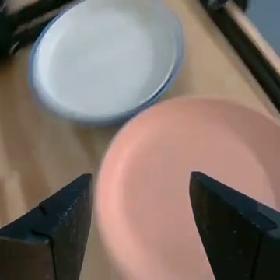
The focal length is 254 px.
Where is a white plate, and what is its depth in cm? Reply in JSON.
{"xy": [101, 59], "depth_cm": 32.3}
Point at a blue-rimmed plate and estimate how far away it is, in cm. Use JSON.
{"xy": [178, 62], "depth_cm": 28.4}
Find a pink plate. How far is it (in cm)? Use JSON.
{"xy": [214, 140], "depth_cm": 25.0}
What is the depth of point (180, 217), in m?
0.237
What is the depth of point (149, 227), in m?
0.237
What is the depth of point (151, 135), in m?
0.258
